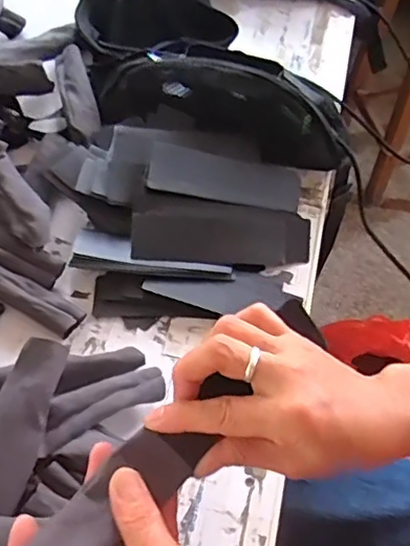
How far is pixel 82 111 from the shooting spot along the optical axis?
27.18 inches

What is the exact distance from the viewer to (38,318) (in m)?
0.570

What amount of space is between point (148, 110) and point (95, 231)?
160 millimetres

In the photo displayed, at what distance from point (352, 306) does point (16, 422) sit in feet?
3.652

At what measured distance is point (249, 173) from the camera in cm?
62.5

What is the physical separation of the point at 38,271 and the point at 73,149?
13.6 centimetres

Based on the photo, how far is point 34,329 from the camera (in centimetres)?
58.1

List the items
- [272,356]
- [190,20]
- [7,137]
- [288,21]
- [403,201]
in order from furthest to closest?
[403,201], [288,21], [190,20], [7,137], [272,356]

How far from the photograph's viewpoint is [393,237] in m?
1.579

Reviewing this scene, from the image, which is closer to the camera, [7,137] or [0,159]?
[0,159]

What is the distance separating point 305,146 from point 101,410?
1.146 ft

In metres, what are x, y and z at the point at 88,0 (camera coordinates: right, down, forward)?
(-0.141, -0.336, 0.772)

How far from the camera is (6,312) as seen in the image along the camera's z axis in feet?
1.937

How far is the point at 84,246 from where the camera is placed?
1.918 ft

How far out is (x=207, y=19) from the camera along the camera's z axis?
0.745 metres

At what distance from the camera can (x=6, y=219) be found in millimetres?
606

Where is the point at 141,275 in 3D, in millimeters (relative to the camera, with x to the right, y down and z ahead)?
(-60, 2, 587)

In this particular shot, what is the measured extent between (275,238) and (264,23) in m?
0.364

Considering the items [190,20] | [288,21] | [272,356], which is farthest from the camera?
[288,21]

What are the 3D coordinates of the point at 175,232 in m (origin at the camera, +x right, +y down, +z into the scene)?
(-0.027, -0.040, 0.600)

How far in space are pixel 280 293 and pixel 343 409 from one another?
0.273 metres

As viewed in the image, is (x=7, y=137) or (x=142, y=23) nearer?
(x=7, y=137)

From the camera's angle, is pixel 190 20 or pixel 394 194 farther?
pixel 394 194
